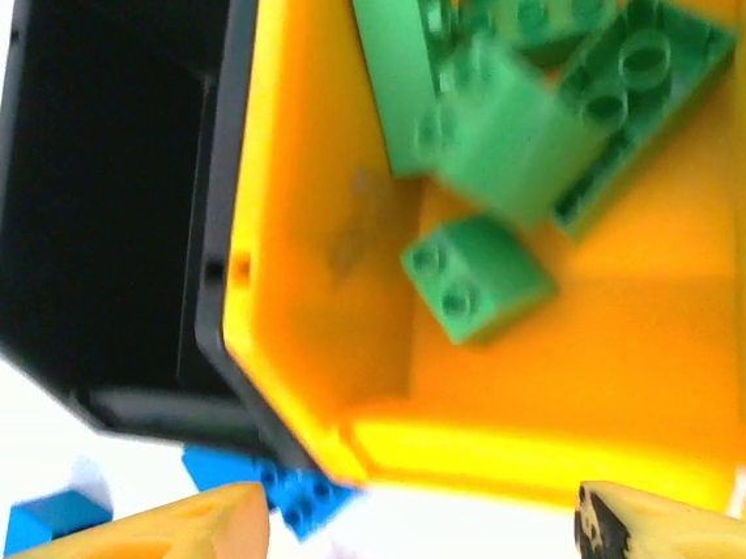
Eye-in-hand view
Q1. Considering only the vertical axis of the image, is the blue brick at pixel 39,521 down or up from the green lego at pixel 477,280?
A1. down

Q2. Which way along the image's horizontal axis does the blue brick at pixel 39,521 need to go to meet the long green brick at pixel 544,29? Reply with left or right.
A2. right

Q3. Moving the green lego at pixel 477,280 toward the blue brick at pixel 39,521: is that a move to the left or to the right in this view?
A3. left

